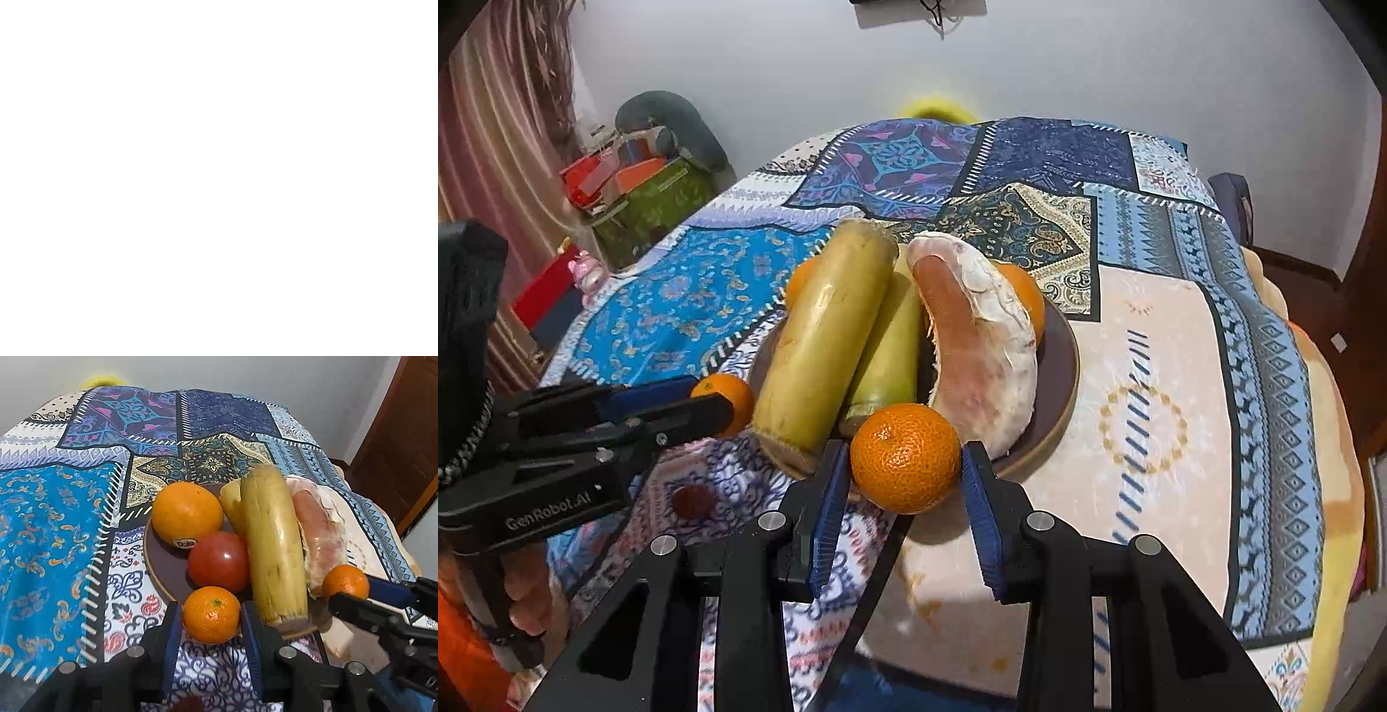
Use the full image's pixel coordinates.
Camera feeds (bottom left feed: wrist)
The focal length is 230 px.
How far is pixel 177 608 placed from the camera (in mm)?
115

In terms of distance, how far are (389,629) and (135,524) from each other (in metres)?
0.22

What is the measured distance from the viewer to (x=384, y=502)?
5.260 ft

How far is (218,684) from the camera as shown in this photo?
0.14 metres

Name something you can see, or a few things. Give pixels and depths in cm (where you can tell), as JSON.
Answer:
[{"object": "small mandarin", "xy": [209, 624], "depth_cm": 11.5}, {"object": "brown plate", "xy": [155, 566], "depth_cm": 17.0}, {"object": "long yellow stalk", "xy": [272, 547], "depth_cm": 13.5}, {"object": "peeled pomelo wedge", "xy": [320, 532], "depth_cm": 18.4}, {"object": "patterned tablecloth", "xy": [9, 540]}, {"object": "tomato", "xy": [219, 562], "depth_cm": 15.4}]

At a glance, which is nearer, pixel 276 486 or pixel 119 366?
pixel 276 486

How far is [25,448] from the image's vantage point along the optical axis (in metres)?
0.24

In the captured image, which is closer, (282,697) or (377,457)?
(282,697)

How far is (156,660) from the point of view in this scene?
0.243 feet

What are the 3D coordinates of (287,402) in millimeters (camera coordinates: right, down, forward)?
(466, -894, 1336)

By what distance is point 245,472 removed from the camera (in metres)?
0.34

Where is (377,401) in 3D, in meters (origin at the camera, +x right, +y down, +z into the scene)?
(1.403, -1.206, 1.447)

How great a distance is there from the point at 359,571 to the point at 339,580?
19mm

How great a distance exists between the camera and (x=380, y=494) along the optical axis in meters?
1.63

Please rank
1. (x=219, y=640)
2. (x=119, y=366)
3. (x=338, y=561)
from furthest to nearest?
(x=119, y=366)
(x=338, y=561)
(x=219, y=640)

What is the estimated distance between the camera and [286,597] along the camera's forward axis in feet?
0.41

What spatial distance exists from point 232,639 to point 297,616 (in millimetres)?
61

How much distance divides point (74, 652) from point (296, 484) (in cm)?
20.9
